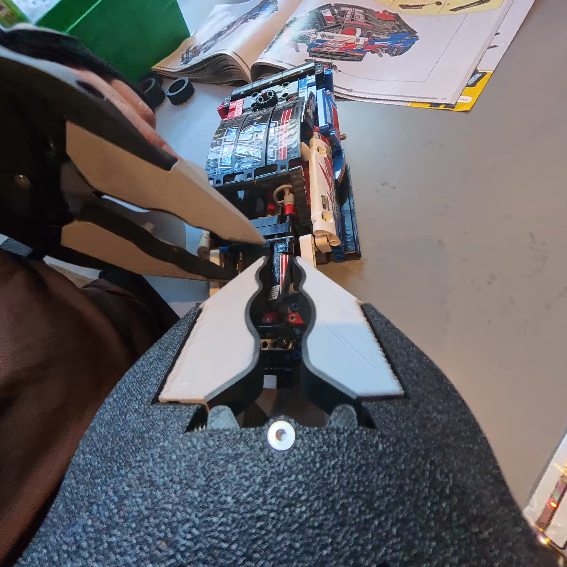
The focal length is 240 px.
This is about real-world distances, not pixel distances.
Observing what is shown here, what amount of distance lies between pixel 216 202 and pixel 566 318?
0.213 meters

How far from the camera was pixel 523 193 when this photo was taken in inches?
6.85

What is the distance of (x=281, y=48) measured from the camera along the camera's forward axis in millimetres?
287

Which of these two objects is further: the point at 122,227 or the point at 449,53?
the point at 449,53

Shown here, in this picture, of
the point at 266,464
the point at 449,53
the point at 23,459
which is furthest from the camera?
the point at 449,53

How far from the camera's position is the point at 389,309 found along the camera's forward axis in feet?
0.562

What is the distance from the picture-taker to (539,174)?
176mm

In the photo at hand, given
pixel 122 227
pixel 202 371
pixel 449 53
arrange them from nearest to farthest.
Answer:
pixel 202 371, pixel 122 227, pixel 449 53

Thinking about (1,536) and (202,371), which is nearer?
(202,371)

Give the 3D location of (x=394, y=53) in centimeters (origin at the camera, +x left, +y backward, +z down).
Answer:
(-12.5, -26.9, -25.9)

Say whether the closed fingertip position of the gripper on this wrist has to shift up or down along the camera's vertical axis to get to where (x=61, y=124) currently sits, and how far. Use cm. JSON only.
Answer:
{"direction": "up", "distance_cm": 5.1}

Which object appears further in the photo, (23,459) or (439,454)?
(23,459)

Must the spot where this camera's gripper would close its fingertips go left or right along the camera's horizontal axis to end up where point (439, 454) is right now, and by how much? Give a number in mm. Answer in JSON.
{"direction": "right", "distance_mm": 35}

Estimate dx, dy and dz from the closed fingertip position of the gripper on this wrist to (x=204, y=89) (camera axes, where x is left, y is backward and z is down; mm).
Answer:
(122, -217, -287)

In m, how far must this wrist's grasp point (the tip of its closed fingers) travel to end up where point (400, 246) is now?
0.099

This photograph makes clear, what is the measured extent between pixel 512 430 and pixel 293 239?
6.42 inches

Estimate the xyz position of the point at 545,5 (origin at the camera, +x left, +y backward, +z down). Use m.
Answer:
(-0.257, -0.233, -0.272)

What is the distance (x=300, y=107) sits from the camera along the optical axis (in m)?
0.170

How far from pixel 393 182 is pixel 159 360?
223 millimetres

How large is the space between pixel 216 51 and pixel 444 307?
42.5 cm

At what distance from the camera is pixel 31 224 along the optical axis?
4.90 inches

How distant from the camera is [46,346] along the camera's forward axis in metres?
0.213

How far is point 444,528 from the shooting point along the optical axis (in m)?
0.040

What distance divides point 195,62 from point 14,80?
14.56 inches

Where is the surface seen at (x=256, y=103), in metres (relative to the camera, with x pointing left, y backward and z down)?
(0.023, -0.201, -0.152)

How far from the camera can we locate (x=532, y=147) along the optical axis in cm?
18.5

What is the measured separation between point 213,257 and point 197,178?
61 mm
